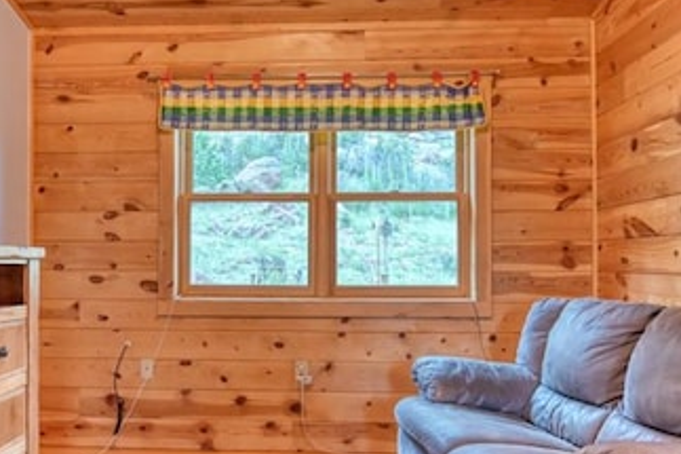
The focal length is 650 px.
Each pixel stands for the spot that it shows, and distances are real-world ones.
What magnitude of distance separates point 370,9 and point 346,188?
95 centimetres

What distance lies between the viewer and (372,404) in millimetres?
3519

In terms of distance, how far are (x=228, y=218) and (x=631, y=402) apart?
87.1 inches

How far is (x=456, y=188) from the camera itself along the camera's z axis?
3.70 meters

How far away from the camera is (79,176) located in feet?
11.7

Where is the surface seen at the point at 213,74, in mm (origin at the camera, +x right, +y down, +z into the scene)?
(-712, -834, 3600)

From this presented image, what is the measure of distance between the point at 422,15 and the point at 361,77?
45cm

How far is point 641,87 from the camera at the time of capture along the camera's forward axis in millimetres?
3176

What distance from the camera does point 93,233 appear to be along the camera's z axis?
354 cm

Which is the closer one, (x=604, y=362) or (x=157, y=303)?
(x=604, y=362)

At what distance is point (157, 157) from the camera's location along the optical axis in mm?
3565

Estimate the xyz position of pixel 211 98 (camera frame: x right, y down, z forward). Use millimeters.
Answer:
(-706, -689, 3507)

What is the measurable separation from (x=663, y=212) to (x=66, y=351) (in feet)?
10.1

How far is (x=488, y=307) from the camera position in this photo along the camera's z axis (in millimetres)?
3575

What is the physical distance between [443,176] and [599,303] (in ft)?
4.04

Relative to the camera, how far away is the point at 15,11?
341 cm

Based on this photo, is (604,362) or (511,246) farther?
(511,246)

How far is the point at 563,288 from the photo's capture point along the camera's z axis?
3611 mm

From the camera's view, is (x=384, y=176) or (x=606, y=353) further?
(x=384, y=176)

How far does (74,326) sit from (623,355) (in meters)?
2.72

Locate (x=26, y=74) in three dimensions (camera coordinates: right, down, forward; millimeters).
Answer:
(-1760, -844, 3532)
